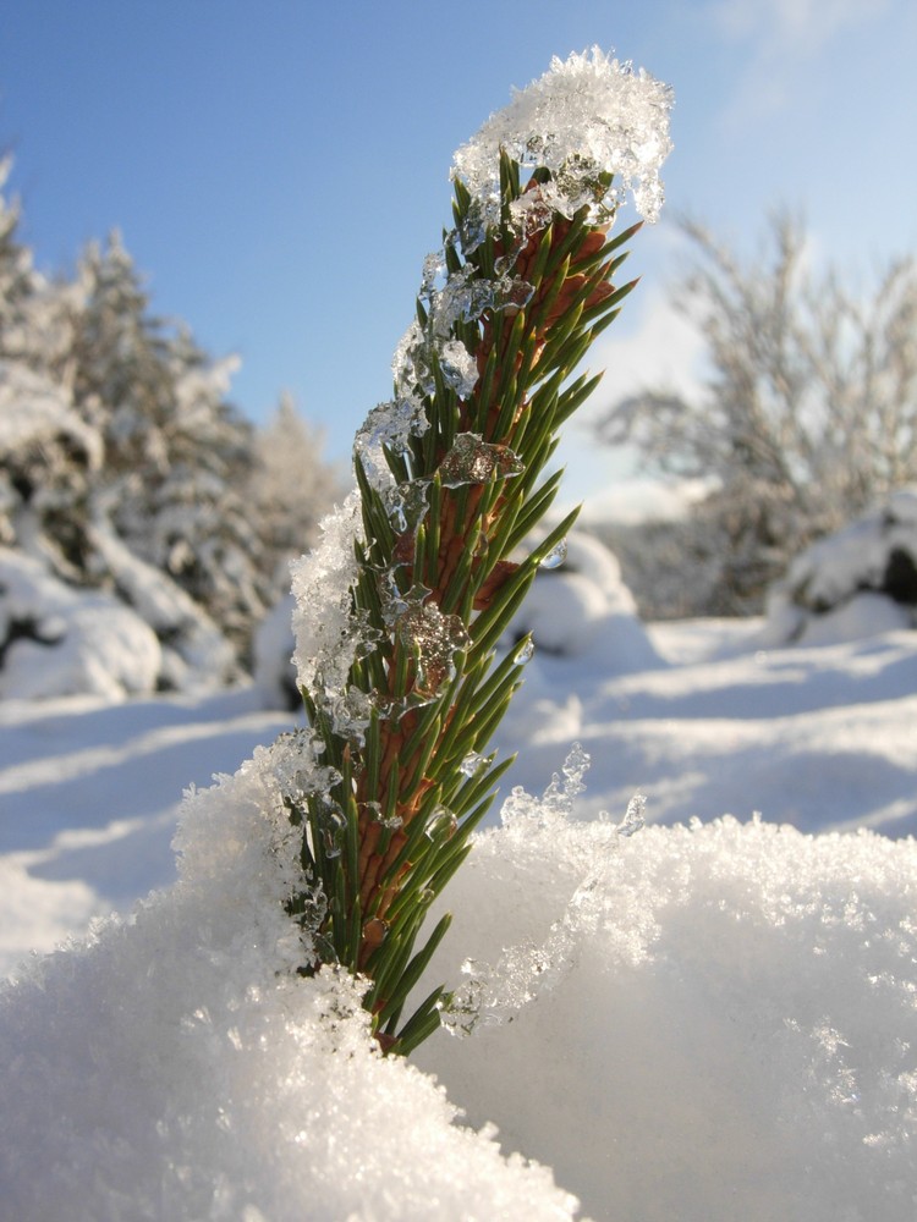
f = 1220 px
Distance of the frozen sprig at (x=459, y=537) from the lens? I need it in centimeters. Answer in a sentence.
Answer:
Seen from the camera, the frozen sprig at (x=459, y=537) lies at a depth of 12.3 centimeters.
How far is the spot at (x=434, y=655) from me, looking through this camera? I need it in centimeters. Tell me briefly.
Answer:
The spot at (x=434, y=655) is at a depth of 11.8 centimeters.
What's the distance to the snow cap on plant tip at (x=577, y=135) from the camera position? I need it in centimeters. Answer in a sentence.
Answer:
The snow cap on plant tip at (x=577, y=135) appears at a camera distance of 12.0 centimeters.
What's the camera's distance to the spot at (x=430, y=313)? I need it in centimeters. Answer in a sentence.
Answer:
From the lens, the spot at (x=430, y=313) is about 12.5 centimeters away.
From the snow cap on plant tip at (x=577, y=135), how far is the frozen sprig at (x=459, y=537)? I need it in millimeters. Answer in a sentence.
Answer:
The snow cap on plant tip at (x=577, y=135) and the frozen sprig at (x=459, y=537) are 41 millimeters apart.
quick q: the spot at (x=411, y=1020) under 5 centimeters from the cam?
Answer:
no
